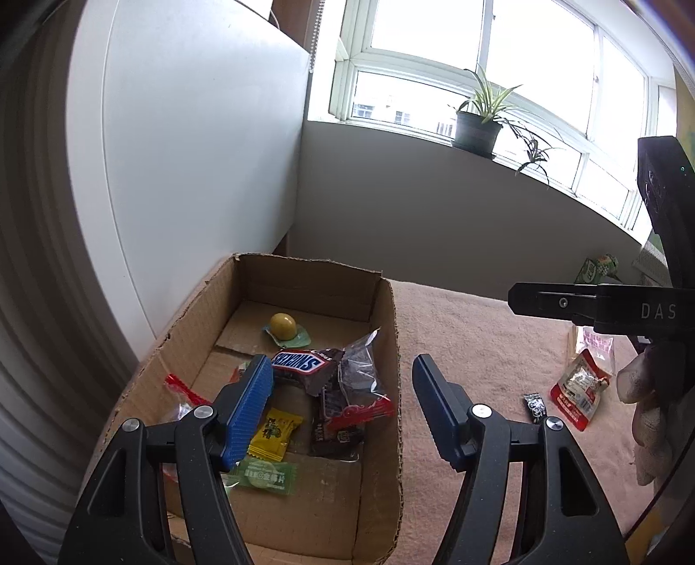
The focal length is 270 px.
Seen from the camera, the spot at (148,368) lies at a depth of 5.6 inches.
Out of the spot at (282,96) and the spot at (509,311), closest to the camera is the spot at (509,311).
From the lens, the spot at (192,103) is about 8.1 inches away.
